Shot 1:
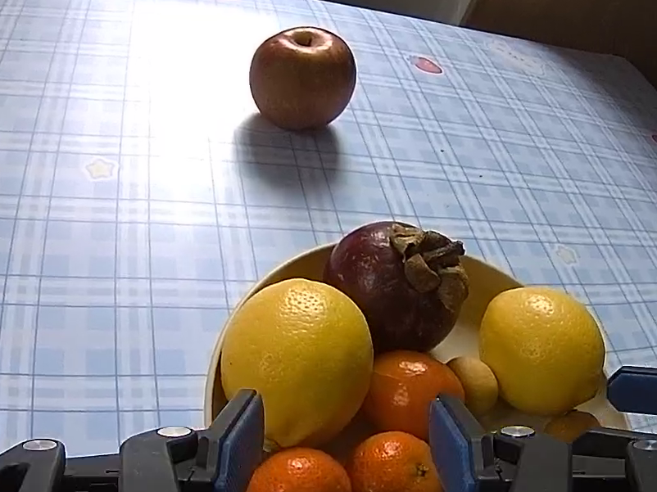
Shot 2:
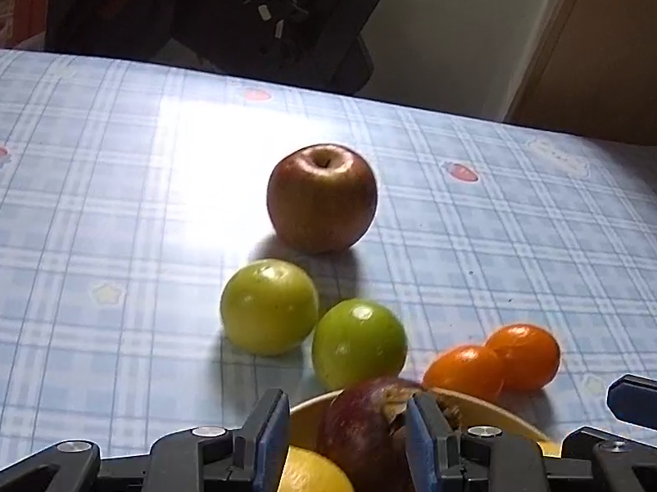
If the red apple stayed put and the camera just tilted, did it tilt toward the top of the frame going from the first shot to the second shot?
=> yes
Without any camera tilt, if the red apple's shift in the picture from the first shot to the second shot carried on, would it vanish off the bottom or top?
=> bottom
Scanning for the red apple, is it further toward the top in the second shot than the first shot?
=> no
